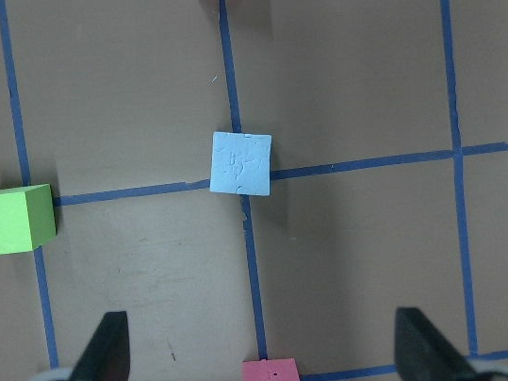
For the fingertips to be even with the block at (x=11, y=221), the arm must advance 0.27 meters.
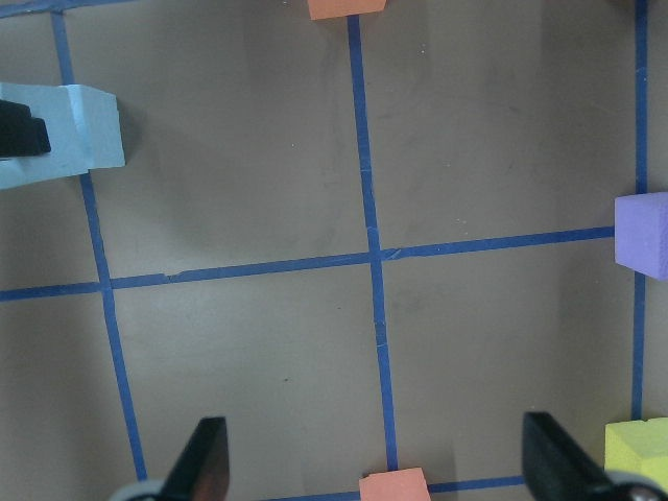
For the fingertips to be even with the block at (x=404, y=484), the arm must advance 0.27 meters.
